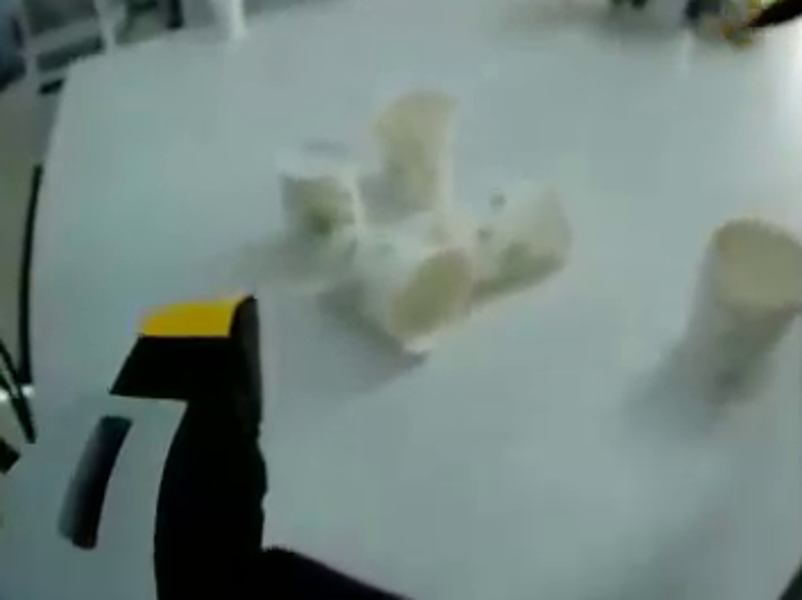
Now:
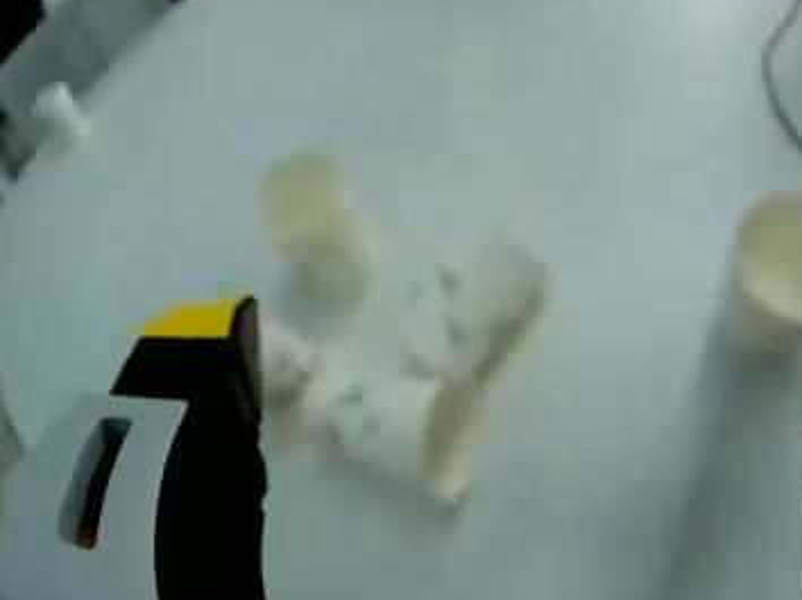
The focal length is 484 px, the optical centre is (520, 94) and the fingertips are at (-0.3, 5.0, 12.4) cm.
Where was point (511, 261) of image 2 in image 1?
[550, 207]
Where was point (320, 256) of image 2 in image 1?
[411, 161]
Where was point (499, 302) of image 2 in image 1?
[527, 230]
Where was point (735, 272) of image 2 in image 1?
[709, 268]
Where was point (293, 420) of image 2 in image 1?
[324, 243]
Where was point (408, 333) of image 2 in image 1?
[447, 221]
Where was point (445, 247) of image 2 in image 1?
[505, 185]
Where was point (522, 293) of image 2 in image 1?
[546, 237]
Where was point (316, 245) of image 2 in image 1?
[412, 149]
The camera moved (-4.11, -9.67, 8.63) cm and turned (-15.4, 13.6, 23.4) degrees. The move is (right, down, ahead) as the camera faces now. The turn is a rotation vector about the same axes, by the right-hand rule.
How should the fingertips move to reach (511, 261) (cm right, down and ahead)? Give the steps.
Match in image 1: (550, 207)
Lens distortion: small
Without the rotation = (550, 207) rotated by (15.4, -13.6, -23.4) degrees = (453, 81)
Disparity in y = 81 − 261 = -180 px
Pixels from centre = 81 − 94 = -13 px
Depth = (focal length × move down − pixels from centre × move ahead) ÷ disparity = (484 × (-9.67) − (-13) × 8.63) ÷ (-180) = (-4680.28 − (-112.19)) ÷ (-180) = -4568.09 ÷ (-180) = 25.4 cm
Right of the camera ≈ -0.5 cm
Down from the camera ≈ 9.1 cm
Offset = (right, down, depth) − fingertips = (-0.5, 9.1, 25.4) − (-0.3, 5.0, 12.4) = (-0.2, 4.1, 13.0) cm
Between the fingers? no
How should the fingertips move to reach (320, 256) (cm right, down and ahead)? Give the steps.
Match in image 1: (411, 161)
Lens distortion: too large to triangulate
Depth ≈ 27.6 cm
Right of the camera ≈ -12.7 cm
Down from the camera ≈ 10.3 cm
Offset = (right, down, depth) − fingertips = (-12.7, 10.3, 27.6) − (-0.3, 5.0, 12.4) = (-12.4, 5.3, 15.2) cm
Between the fingers? no
